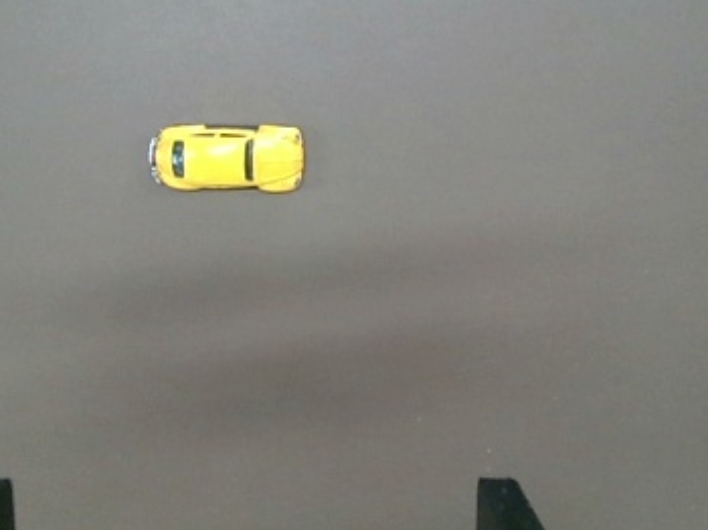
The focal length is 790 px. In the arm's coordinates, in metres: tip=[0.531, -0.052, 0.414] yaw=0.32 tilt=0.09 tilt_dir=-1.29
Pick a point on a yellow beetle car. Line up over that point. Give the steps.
Yellow beetle car: pixel (191, 156)
Where the gripper would land: (285, 184)
Gap right in the image ~ -0.065 m
Gap up in the image ~ 0.022 m
Image right, in the arm's axes = (cos(yaw), sin(yaw)) = (cos(0.32), sin(0.32)) = (0.949, 0.315)
Image up, in the arm's axes = (-sin(yaw), cos(yaw)) = (-0.315, 0.949)
Move = gap right * image right + gap up * image up = -0.065 * (0.949, 0.315) + 0.022 * (-0.315, 0.949) = (-0.069, 0.000) m
New position = tip + move = (0.531, -0.052) + (-0.069, 0.000) = (0.462, -0.052) m
Length of the move = sqrt((-0.069)**2 + 0.000**2) = 0.069 m
Lined up already (within 0.02 m)? 0.069 >= 0.02, so no
